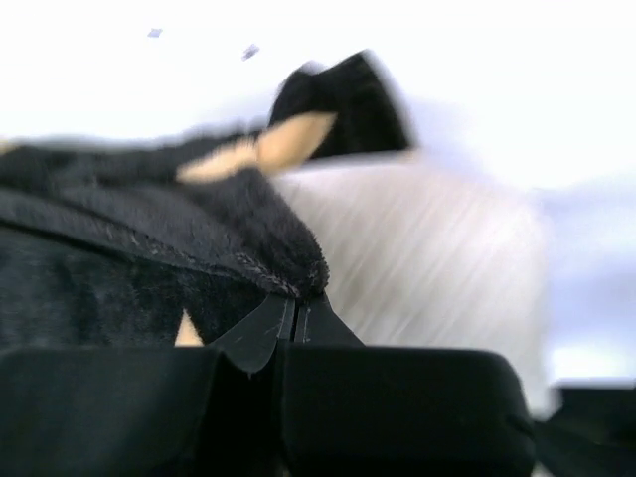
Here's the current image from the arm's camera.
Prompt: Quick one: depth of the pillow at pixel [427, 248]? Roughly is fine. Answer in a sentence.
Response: The z-distance from the camera to the pillow at pixel [427, 248] is 18 cm.

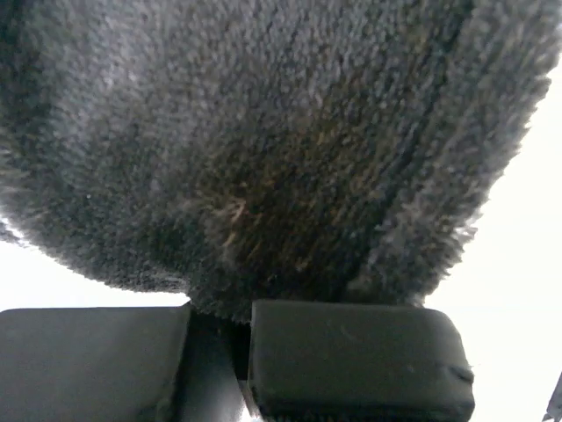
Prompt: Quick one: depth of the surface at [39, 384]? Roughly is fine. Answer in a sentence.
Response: The z-distance from the camera to the surface at [39, 384] is 3 cm.

